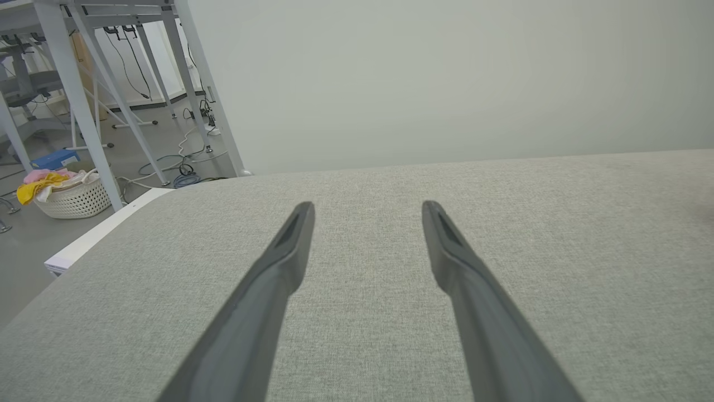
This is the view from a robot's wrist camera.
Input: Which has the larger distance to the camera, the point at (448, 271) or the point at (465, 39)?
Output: point at (465, 39)
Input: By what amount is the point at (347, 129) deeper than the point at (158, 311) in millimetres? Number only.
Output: 402
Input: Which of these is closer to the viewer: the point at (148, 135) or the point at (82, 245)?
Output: point at (82, 245)
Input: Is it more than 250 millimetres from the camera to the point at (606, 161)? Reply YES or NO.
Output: YES
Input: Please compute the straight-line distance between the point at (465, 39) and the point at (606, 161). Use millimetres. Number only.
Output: 313
